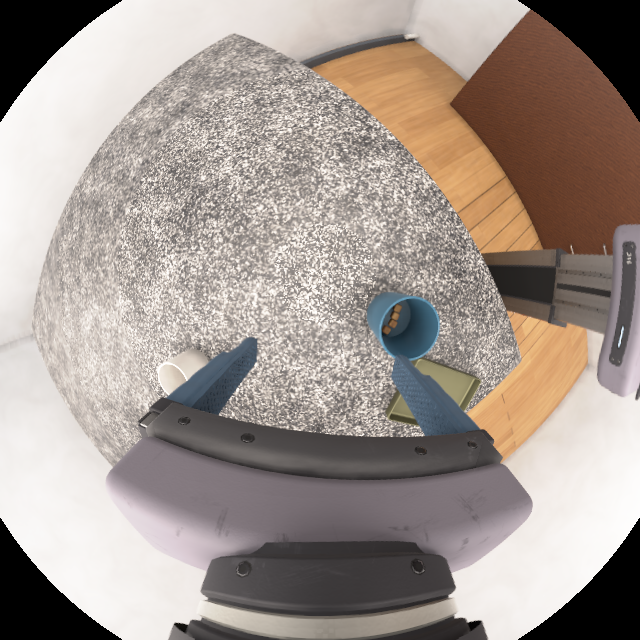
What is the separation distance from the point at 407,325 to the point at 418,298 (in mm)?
120

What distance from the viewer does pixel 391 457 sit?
0.201 feet

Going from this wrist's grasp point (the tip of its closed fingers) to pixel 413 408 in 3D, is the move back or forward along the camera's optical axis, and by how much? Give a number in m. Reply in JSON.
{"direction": "back", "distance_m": 0.061}

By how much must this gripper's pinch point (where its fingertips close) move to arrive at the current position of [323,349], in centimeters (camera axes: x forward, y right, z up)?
(19.9, 0.1, -1.7)

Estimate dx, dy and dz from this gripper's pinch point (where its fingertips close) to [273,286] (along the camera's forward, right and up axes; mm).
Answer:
(179, -86, 94)

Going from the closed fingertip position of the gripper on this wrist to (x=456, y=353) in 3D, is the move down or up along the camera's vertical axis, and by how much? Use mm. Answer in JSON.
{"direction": "down", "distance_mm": 32}

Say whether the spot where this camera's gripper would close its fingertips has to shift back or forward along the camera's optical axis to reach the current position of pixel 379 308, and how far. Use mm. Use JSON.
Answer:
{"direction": "forward", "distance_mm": 106}

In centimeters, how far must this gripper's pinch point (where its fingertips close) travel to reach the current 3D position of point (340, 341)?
19.8

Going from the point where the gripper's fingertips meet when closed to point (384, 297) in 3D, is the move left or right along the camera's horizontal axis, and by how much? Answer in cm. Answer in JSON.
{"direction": "right", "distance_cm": 9.2}

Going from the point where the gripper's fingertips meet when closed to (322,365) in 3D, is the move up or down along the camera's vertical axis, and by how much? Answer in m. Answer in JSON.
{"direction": "down", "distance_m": 0.048}

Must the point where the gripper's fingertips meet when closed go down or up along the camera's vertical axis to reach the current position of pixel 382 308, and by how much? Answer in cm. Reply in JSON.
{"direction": "up", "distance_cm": 5.2}

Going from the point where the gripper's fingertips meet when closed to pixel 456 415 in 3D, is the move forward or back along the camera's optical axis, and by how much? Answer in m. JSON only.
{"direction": "back", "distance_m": 0.103}

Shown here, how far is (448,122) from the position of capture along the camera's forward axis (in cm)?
89.8

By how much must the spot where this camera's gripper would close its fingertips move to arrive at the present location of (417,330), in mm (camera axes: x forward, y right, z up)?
(136, 151, 19)

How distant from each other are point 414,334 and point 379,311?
0.293ft

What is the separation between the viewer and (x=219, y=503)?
0.121 feet

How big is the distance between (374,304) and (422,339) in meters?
0.09

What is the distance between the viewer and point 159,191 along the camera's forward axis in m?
0.34

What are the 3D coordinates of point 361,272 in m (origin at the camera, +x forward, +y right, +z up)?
(0.376, 0.071, 0.081)

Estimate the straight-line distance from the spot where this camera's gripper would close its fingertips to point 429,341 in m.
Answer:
0.17
